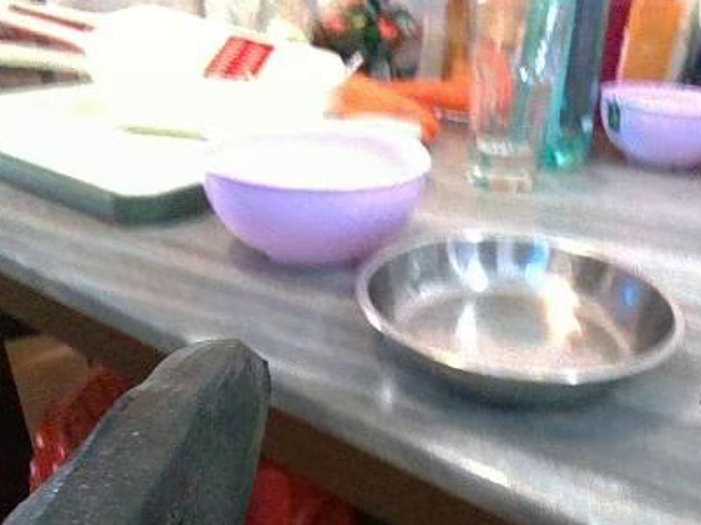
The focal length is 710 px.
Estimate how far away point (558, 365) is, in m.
0.337
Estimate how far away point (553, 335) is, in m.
0.358
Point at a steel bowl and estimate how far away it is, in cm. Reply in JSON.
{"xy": [518, 309], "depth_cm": 37.8}
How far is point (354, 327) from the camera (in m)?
0.360
